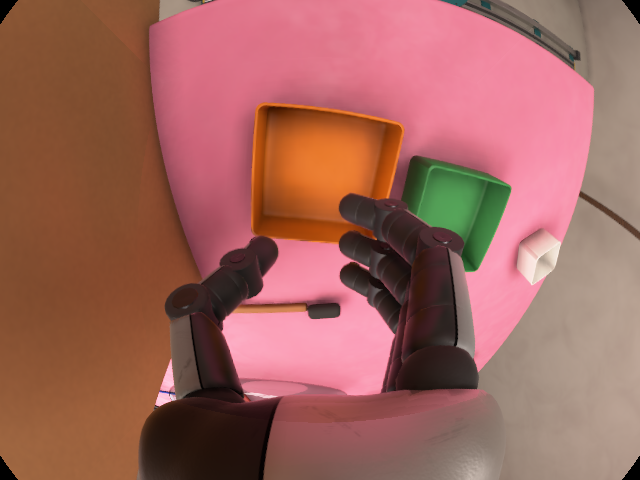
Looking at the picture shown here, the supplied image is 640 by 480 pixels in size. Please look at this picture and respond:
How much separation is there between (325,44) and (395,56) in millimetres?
74

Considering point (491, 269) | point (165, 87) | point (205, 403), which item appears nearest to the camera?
point (205, 403)

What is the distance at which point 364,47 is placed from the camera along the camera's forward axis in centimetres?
17.7

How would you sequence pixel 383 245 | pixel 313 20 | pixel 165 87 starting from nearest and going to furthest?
pixel 383 245
pixel 313 20
pixel 165 87

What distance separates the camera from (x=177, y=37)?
150mm

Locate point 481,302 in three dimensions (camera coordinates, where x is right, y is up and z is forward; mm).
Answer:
(335, -130, 389)

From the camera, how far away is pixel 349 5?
0.490ft

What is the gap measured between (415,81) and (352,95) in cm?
7.4

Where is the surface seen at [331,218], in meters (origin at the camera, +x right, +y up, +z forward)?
(0.014, 0.026, 0.275)

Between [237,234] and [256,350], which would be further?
[256,350]

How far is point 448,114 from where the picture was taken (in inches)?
8.38

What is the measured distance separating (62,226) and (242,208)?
0.199 m

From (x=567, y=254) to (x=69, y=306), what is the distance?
2.507m

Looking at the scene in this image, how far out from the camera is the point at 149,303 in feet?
0.625

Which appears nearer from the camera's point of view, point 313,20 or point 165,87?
point 313,20

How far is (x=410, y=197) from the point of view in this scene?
23.9cm

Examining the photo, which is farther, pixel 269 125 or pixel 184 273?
pixel 184 273

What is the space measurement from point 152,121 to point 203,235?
0.530ft

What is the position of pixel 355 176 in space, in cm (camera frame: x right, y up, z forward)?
(3.9, 7.0, 24.9)

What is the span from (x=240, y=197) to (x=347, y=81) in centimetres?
17.5

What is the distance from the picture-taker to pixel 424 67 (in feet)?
0.608

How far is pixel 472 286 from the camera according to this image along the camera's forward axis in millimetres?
360

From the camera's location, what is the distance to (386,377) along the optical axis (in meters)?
0.082
